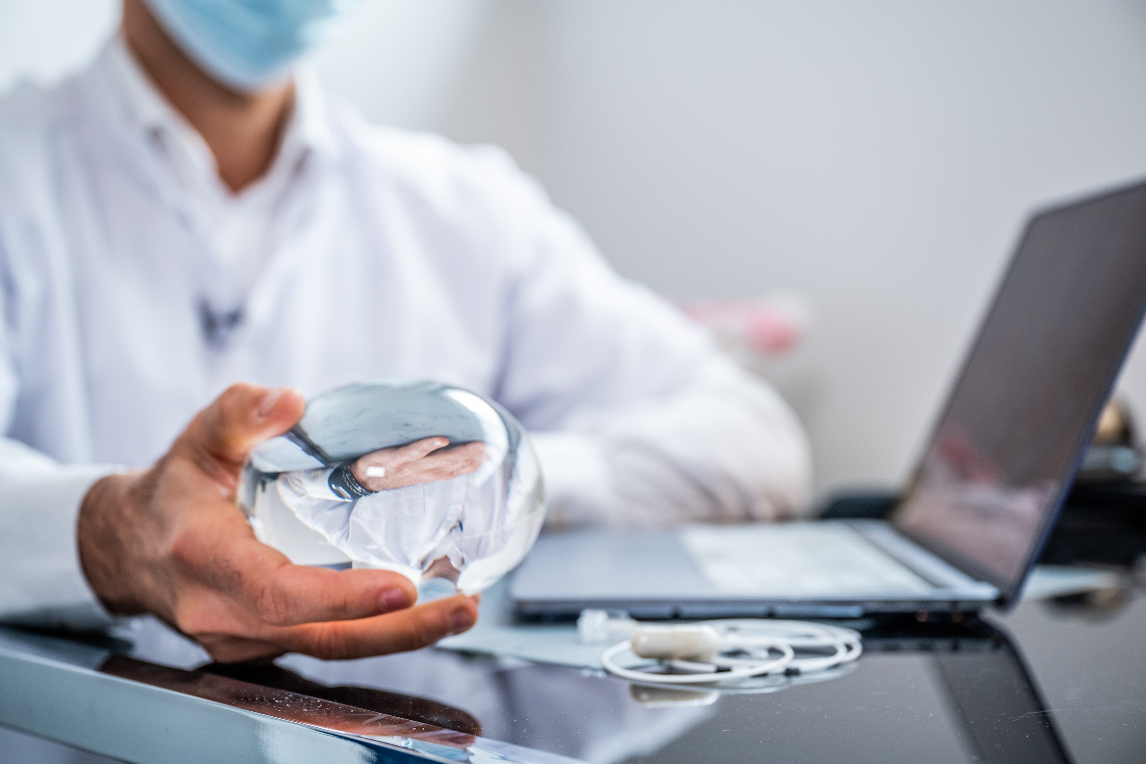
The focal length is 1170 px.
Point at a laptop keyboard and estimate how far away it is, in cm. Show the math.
Position in the image: (796, 561)
Edge pixels: (685, 547), (933, 586)
Apparent span = √((933 − 685)² + (586 − 547)²) = 251 px
Real span ≈ 14.0 cm
Depth = focal length × real span / apparent span = 1170 × 14.0 / 251 = 65.3 cm
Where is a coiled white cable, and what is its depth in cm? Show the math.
Position in the image: (731, 651)
Edge pixels: (601, 657), (860, 644)
Apparent span = √((860 − 601)² + (657 − 644)²) = 259 px
Real span ≈ 10.7 cm
Depth = focal length × real span / apparent span = 1170 × 10.7 / 259 = 48.3 cm
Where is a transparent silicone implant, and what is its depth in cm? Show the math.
Position in the image: (399, 486)
Edge pixels: (243, 474), (543, 495)
Apparent span = √((543 − 243)² + (495 − 474)²) = 301 px
Real span ≈ 11.5 cm
Depth = focal length × real span / apparent span = 1170 × 11.5 / 301 = 44.7 cm
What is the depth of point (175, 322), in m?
0.93
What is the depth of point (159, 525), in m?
0.50
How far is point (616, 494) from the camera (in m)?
0.85
